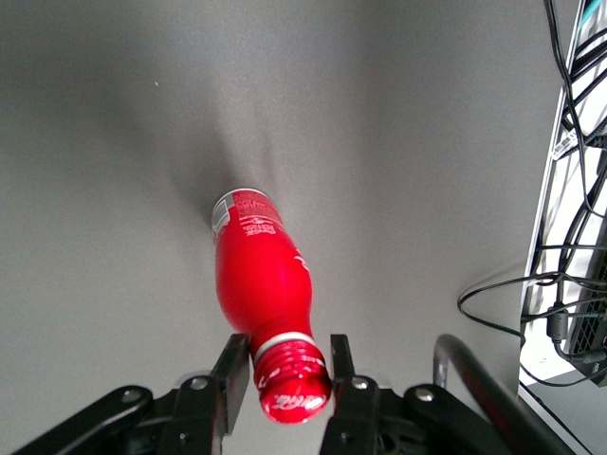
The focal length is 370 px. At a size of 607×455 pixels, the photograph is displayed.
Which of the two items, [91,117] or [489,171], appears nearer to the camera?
[91,117]

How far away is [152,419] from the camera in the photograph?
0.093m

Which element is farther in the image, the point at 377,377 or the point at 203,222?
the point at 377,377

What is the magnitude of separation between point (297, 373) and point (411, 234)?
253 millimetres

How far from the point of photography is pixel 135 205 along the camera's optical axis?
0.890ft

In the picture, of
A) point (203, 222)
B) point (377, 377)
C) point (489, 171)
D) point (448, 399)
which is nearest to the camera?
point (448, 399)

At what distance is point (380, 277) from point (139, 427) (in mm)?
294

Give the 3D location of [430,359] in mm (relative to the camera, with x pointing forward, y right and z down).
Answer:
(427, 143, 155)

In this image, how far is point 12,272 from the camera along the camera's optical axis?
0.871 feet

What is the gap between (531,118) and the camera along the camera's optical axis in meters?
0.339

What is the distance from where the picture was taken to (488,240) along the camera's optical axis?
383 millimetres

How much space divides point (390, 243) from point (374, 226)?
0.027 meters

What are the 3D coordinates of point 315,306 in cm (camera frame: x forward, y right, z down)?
(35.3, 0.7, 7.6)

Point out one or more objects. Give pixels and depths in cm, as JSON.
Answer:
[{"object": "bottle", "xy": [261, 274], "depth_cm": 18.3}]

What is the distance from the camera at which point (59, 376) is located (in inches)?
12.12

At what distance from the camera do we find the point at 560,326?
424mm

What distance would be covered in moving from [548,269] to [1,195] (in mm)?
522

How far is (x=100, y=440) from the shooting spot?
8.5 centimetres
